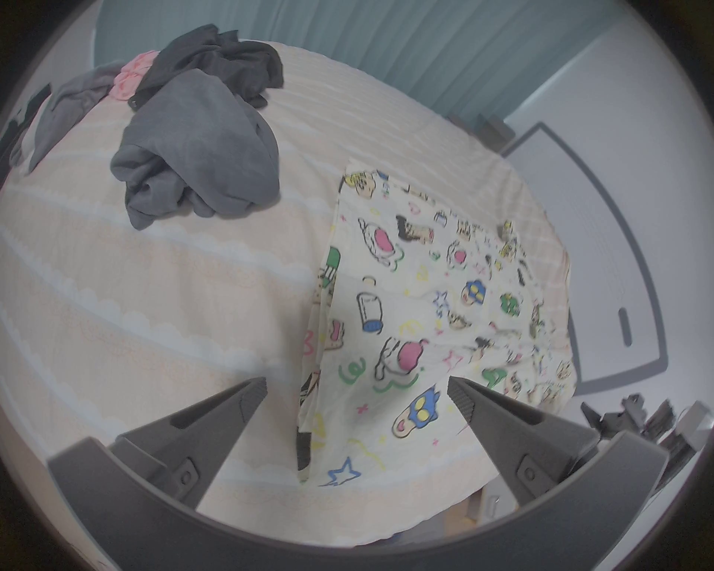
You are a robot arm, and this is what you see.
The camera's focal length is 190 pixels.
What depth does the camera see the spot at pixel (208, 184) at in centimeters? 11.1 centimeters.
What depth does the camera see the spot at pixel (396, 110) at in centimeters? 47.8 centimeters.
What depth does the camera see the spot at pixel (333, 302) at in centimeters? 13.8 centimeters.
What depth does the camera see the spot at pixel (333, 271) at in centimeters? 16.3 centimeters.
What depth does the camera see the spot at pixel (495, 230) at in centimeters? 39.9 centimeters.
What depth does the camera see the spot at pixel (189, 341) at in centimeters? 10.1 centimeters.
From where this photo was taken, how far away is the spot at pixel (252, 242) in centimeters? 14.7 centimeters.
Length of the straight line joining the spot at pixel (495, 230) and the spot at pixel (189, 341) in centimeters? 56.6 centimeters.
